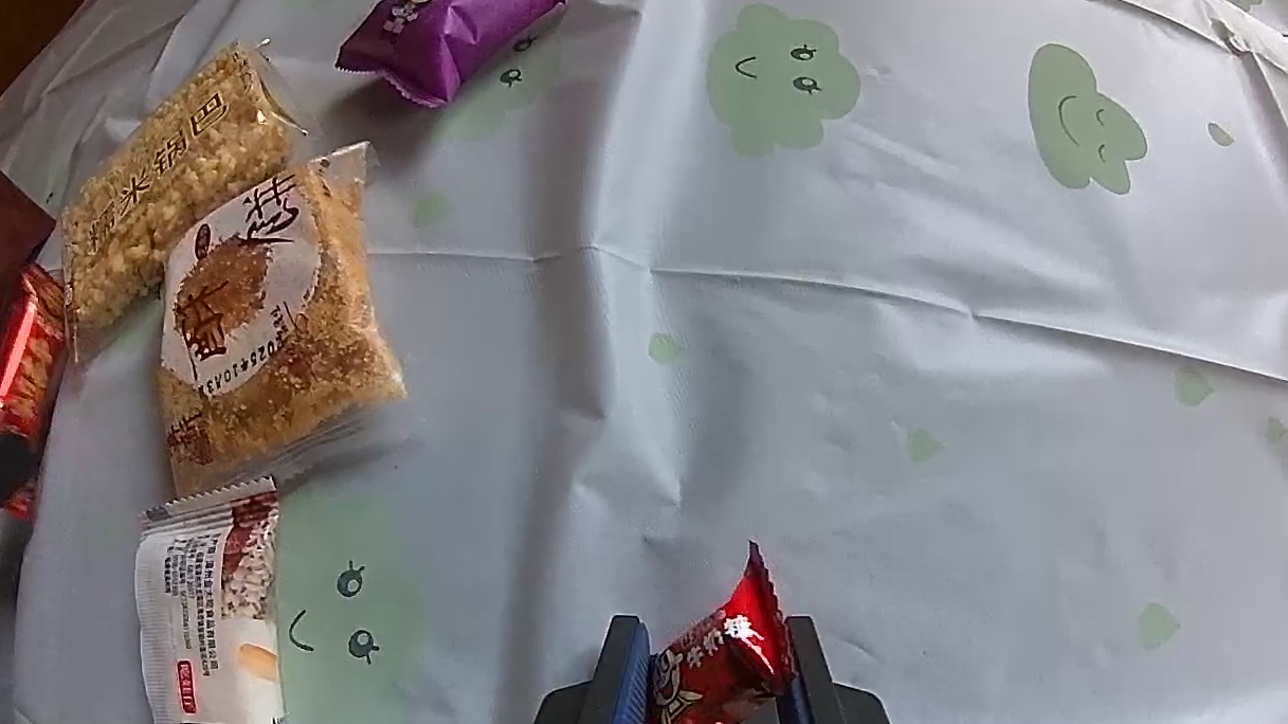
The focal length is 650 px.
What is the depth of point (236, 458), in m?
0.12
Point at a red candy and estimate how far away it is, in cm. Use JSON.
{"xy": [715, 675], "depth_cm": 10.7}
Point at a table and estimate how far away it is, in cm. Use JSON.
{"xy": [937, 315], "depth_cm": 14.3}
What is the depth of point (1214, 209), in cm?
15.1
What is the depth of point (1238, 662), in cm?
11.7
